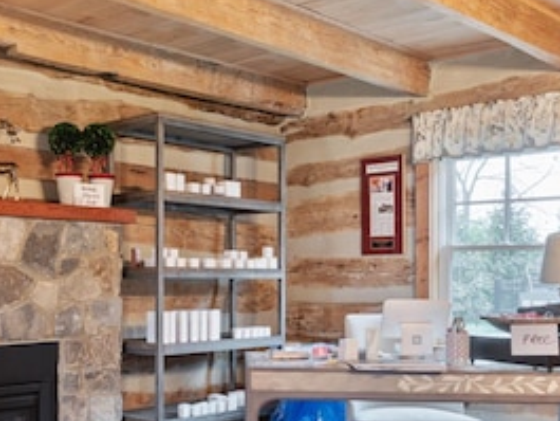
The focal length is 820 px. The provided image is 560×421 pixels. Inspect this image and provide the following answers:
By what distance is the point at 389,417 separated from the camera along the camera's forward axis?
4.14 meters

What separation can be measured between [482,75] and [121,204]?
222 cm

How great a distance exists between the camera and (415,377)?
3.40m

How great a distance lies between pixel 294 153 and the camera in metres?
5.86

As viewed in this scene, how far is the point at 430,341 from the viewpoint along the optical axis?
11.7 ft

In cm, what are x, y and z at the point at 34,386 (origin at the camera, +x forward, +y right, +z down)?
(398, -124, 88)

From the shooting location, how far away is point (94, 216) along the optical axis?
425 centimetres

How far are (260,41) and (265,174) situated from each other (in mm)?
1754

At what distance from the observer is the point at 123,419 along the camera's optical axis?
14.8ft

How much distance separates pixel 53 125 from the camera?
4463mm

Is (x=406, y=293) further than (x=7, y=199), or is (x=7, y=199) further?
(x=406, y=293)

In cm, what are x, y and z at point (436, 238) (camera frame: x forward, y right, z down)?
(520, 92, 18)

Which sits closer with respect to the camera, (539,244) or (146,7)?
(146,7)

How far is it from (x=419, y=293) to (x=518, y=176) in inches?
34.4

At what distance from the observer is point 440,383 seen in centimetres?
338

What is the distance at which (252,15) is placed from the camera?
4.07 m

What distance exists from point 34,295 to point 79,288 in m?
0.29

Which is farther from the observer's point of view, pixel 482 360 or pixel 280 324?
pixel 280 324

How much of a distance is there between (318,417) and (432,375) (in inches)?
67.6

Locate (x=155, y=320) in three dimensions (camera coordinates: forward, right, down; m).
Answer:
(4.49, -0.69, 0.61)

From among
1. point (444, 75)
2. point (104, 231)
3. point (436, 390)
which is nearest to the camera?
point (436, 390)

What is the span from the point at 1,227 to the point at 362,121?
259 centimetres

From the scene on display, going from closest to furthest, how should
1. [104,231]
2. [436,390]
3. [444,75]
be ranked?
[436,390], [104,231], [444,75]
